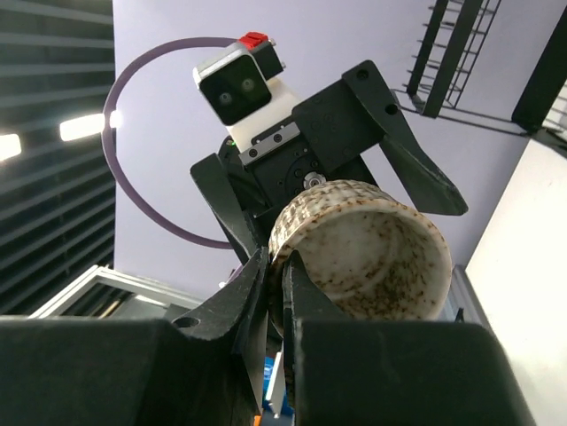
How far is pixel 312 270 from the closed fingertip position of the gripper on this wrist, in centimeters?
2.4

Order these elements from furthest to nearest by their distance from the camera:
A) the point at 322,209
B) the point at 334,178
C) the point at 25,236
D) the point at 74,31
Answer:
the point at 25,236 > the point at 74,31 > the point at 334,178 > the point at 322,209

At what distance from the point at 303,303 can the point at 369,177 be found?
0.169 m

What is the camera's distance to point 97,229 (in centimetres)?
387.1

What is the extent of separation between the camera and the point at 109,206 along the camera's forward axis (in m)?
3.968

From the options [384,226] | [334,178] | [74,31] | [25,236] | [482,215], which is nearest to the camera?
[384,226]

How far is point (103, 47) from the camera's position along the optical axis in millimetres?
3215

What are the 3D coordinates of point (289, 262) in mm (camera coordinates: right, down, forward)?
(0, 18, 122)

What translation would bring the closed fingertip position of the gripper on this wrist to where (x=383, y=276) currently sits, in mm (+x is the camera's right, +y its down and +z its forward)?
(51, 13, 20)

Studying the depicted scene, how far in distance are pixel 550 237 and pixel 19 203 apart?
11.523 ft

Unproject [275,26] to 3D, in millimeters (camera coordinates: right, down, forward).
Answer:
(-30, -357, 667)

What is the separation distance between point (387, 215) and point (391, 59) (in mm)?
594

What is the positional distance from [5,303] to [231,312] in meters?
3.895

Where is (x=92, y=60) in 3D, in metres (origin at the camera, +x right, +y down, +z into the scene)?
(-1.809, -1.372, 3.139)

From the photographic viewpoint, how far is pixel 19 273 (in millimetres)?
3028

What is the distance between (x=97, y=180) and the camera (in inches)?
146.81

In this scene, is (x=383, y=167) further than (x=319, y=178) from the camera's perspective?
Yes

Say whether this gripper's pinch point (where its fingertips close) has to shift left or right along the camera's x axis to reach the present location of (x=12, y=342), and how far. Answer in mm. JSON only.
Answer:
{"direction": "left", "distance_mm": 21}

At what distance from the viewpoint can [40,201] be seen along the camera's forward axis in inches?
119.58

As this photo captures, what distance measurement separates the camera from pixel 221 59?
22.3 cm

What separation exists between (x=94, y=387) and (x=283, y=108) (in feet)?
0.759

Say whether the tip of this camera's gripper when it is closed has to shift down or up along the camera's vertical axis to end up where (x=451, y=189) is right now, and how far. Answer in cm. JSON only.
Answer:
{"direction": "up", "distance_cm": 2.8}

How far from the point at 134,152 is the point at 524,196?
82.6 centimetres

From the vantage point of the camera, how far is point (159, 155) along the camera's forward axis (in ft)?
2.693

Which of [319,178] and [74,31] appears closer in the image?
[319,178]

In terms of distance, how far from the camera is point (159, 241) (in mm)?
950

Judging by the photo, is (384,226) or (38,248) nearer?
(384,226)
